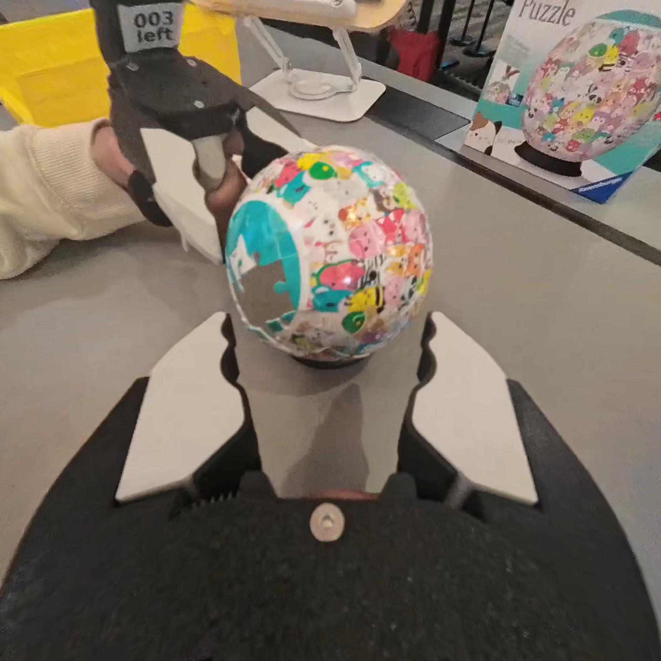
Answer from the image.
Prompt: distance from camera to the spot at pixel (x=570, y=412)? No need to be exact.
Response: 20 centimeters

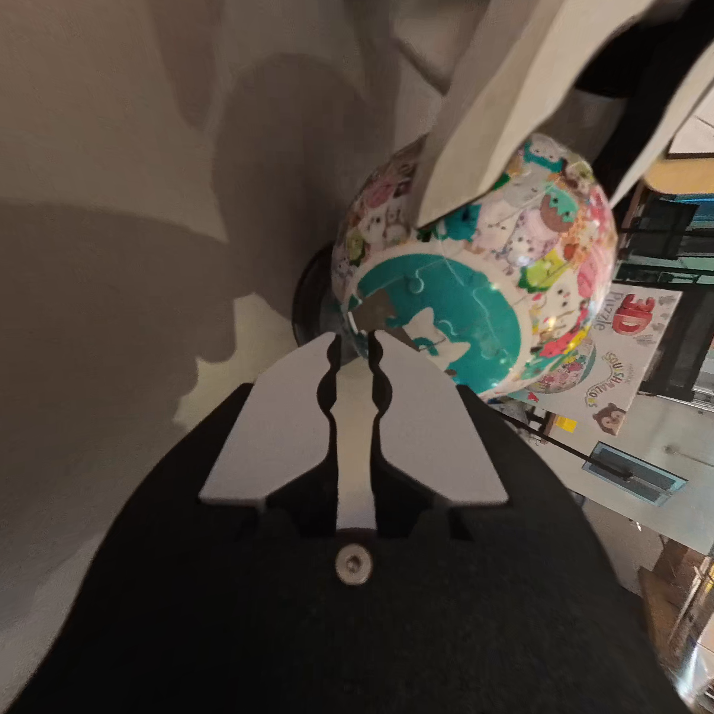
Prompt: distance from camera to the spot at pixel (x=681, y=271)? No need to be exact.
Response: 271 centimeters

